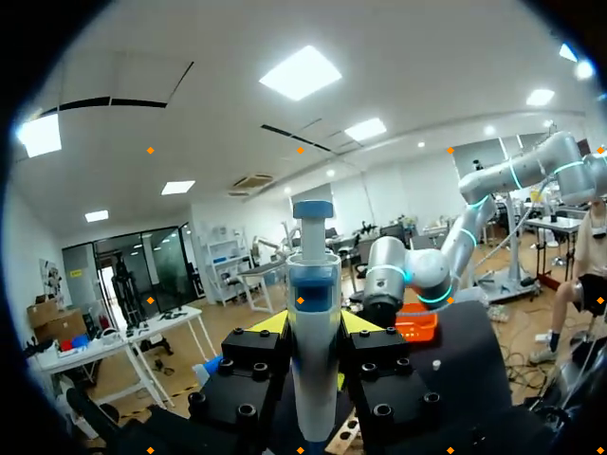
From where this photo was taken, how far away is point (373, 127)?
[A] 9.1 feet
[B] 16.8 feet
A
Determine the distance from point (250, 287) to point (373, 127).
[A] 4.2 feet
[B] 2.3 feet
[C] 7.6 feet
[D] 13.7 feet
D
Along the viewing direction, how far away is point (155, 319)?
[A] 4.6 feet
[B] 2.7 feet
A
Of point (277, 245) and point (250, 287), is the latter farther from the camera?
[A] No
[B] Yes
B
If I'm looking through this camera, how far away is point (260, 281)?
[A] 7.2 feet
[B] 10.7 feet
B
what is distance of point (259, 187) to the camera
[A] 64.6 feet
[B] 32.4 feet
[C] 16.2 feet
C
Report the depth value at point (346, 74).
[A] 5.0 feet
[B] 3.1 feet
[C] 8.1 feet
A
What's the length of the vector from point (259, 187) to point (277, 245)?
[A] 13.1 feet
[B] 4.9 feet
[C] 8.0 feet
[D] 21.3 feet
C
